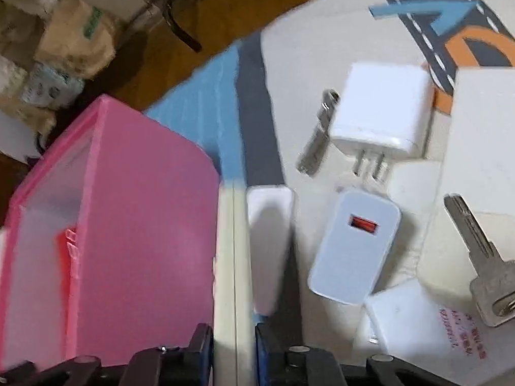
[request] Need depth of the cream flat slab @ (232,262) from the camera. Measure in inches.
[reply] 5.9 inches.
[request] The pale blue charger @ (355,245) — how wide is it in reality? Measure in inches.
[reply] 1.2 inches.
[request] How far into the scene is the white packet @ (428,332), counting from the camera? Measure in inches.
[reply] 5.5 inches.
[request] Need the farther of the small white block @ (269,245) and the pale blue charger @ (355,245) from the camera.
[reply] The small white block.
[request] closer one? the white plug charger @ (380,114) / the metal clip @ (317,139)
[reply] The white plug charger.
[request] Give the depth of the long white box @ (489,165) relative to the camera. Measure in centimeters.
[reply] 13.4 centimeters.
